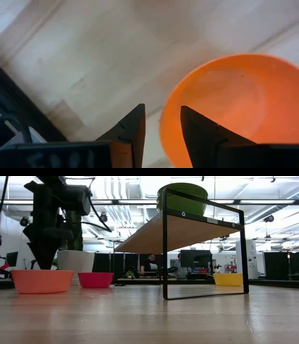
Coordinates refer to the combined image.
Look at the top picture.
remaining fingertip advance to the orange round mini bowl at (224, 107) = 4.8 cm.
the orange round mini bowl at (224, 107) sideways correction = 6.9 cm to the right.
